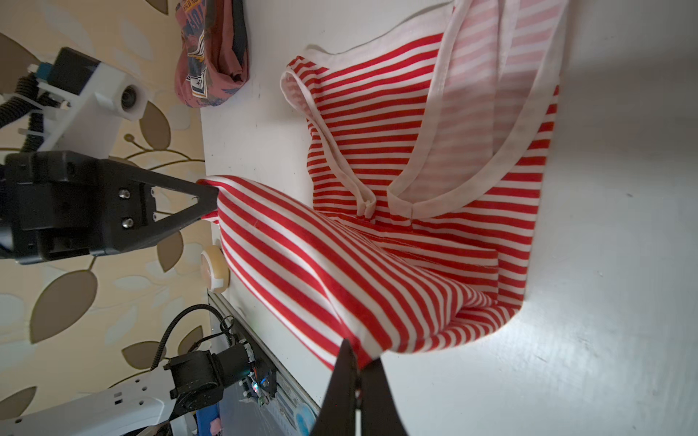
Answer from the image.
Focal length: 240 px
Operator: Estimate the camera's range to the surface at (383,394). (Unit: m) A rough figure will do.
Robot: approx. 0.07 m
Operator: Tell me the distance from the camera to the surface at (275,379). (Unit: m) A rough figure will do.
Robot: approx. 0.46 m
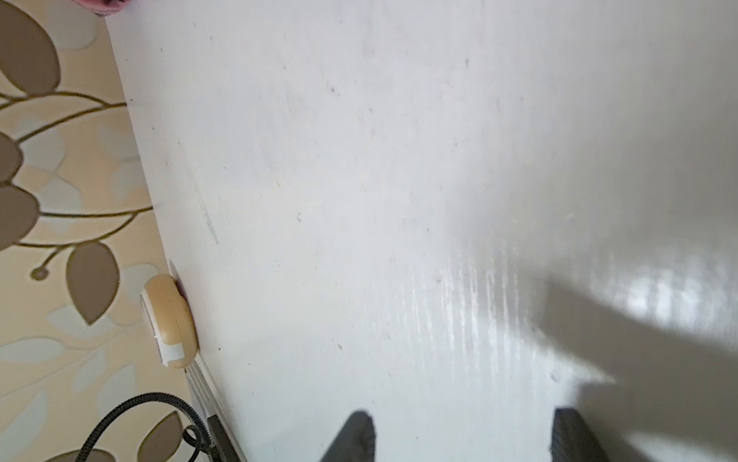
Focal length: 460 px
Operator: Estimate the camera's range to the surface at (267,292). (Unit: m) A rough figure will do.
Robot: approx. 0.27 m
Operator: Tell me the distance from the camera to the surface at (353,143). (Unit: m) A rough figure will do.
Robot: approx. 0.13 m
